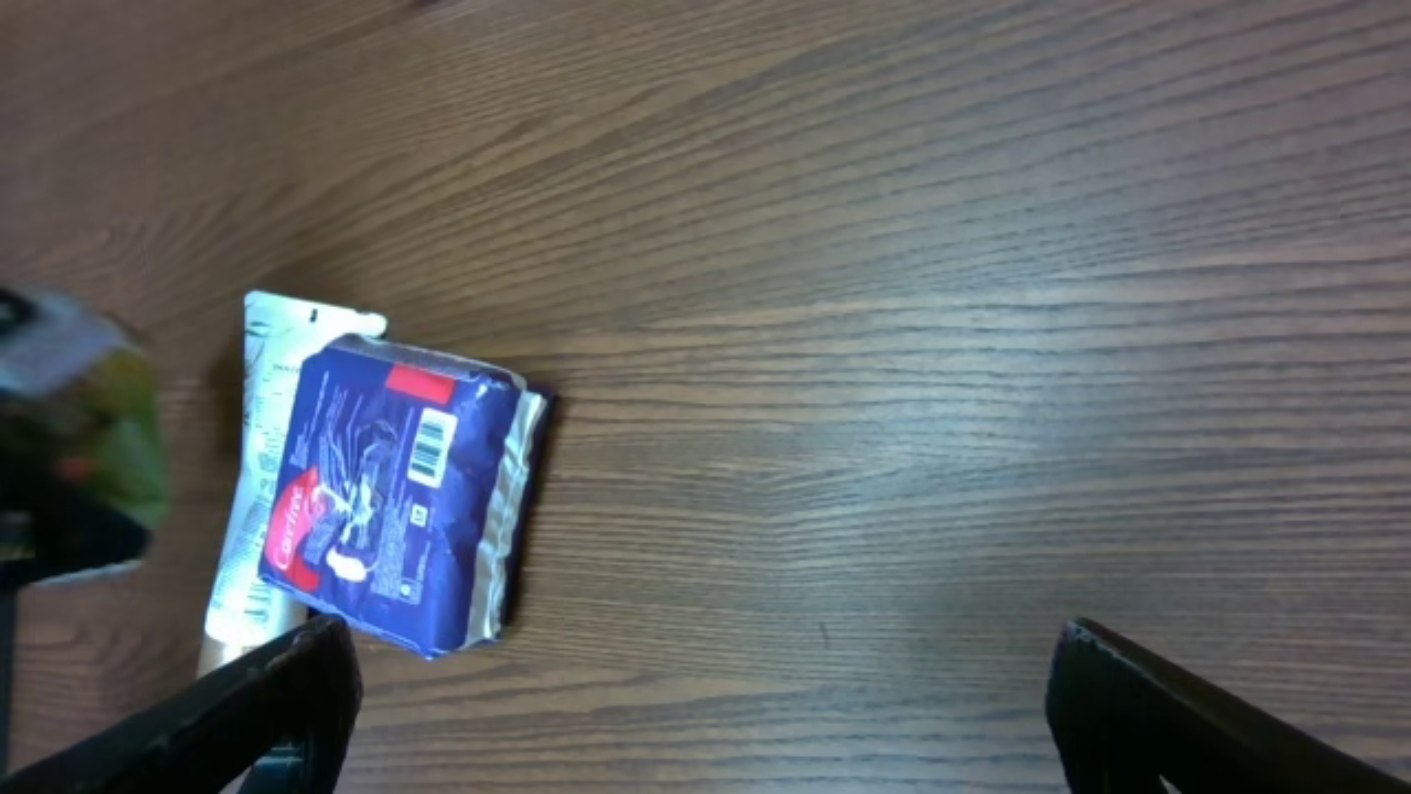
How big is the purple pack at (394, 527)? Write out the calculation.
Real size: about 12.9 cm
Endpoints: (372, 632), (433, 355)
Size in pixels = sqrt((433 - 372)^2 + (632 - 355)^2) = 284 px
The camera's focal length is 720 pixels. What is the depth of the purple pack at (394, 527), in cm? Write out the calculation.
Depth = focal length * real size / size in pixels = 720 * 12.9 / 284 = 32.7 cm
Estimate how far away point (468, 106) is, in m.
0.401
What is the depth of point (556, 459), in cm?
35.9
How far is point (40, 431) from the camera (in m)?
0.297
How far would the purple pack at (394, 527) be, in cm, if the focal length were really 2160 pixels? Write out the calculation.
Depth = focal length * real size / size in pixels = 2160 * 12.9 / 284 = 98.1 cm
